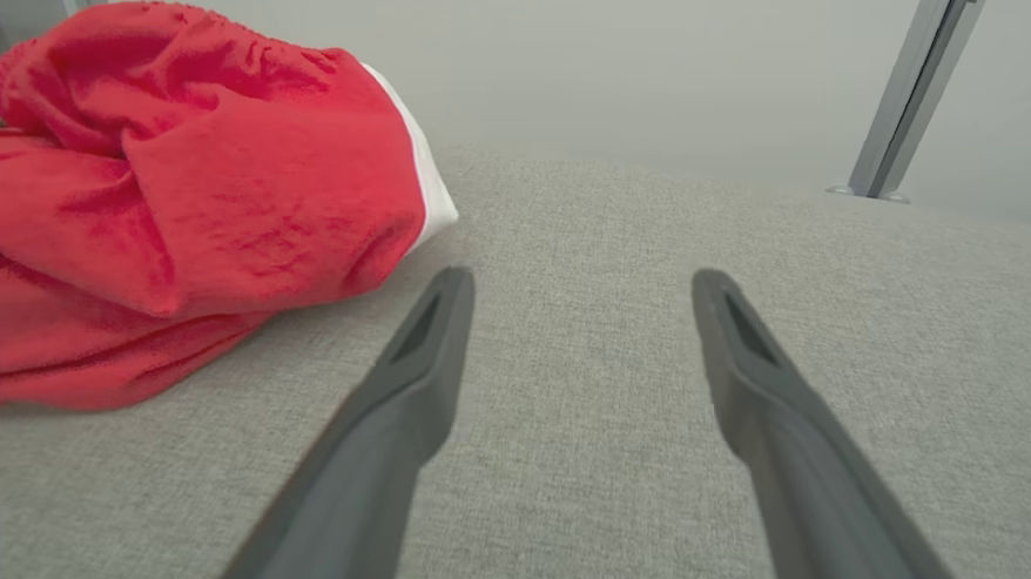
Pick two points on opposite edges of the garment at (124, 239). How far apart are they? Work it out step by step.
Actual span ≈ 13.0 cm
Endpoints: (28, 41), (189, 374)
Span in pixels = sqrt((189 - 28)^2 + (374 - 41)^2) = 370 px
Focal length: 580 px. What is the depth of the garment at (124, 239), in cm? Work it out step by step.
Depth = focal length * actual span / span in pixels = 580 * 13.0 / 370 = 20.4 cm
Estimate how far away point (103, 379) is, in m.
0.193
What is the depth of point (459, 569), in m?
0.167
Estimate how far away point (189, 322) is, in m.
0.210
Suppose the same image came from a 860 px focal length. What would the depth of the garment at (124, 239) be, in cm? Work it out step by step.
Depth = focal length * actual span / span in pixels = 860 * 13.0 / 370 = 30.2 cm
